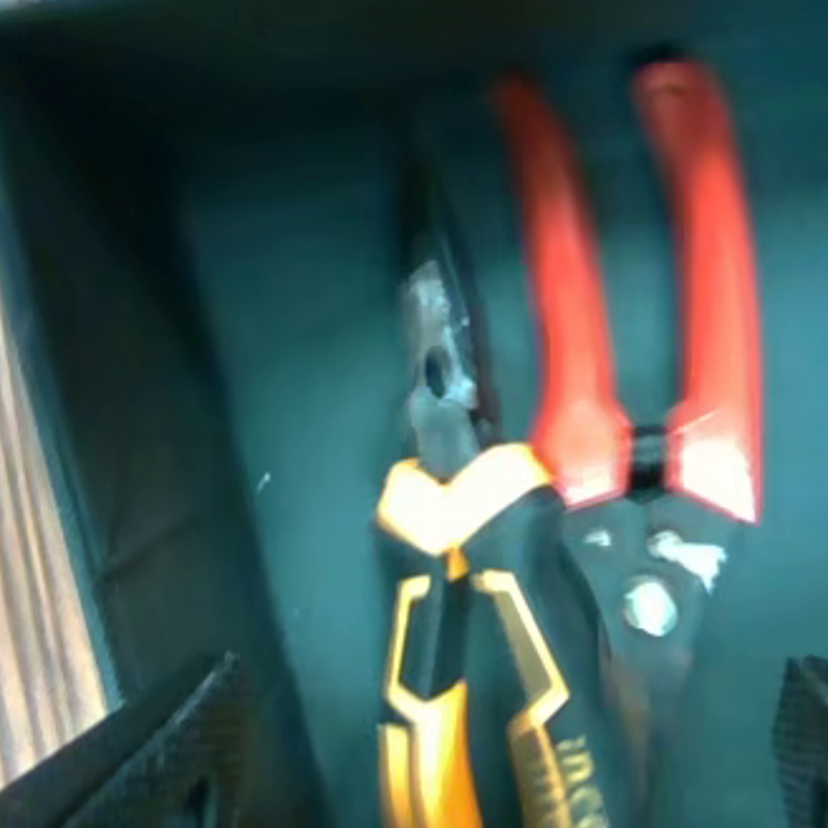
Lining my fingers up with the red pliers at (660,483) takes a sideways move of 3.1 cm right.
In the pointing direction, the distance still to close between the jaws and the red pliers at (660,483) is 8.0 cm.
